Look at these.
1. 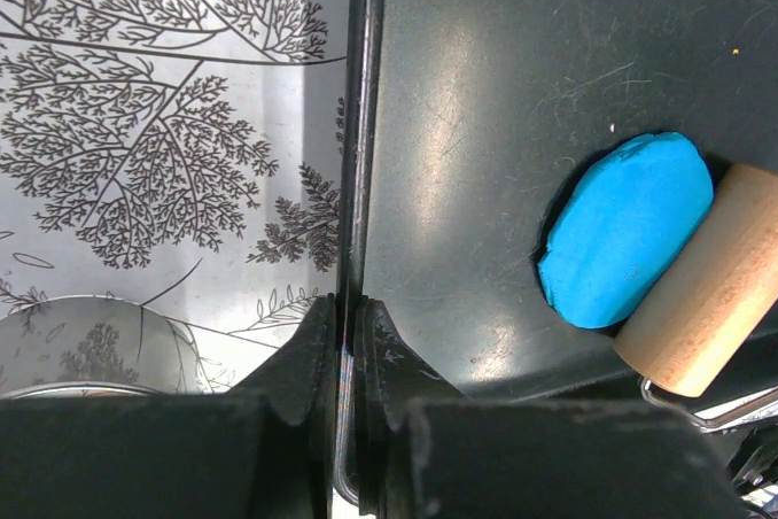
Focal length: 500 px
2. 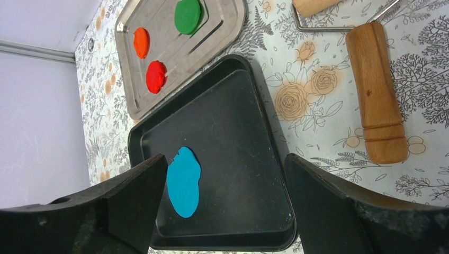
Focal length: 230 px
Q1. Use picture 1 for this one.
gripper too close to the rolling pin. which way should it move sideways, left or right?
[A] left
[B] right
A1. A

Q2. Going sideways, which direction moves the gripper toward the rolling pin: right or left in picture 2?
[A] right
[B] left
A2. A

